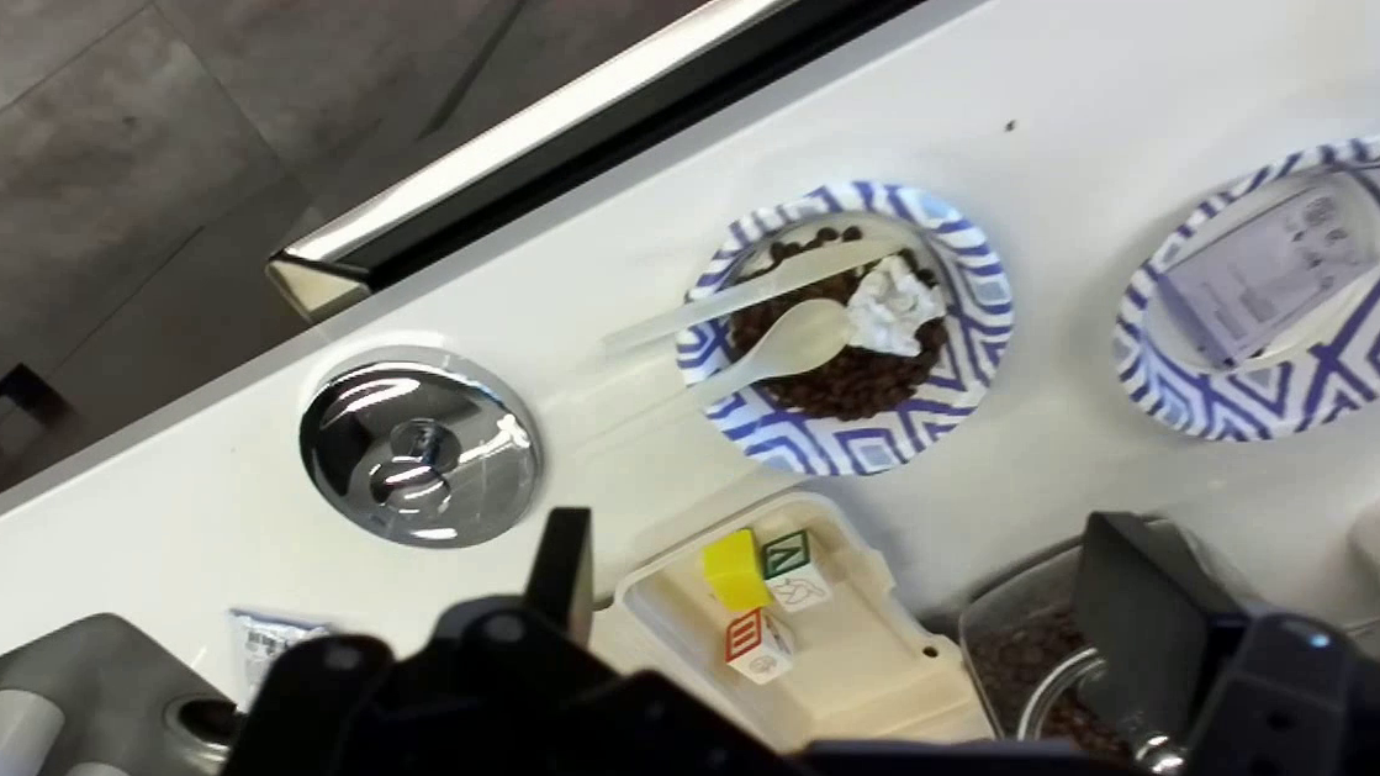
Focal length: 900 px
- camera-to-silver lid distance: 47.7 cm
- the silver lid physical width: 12.5 cm
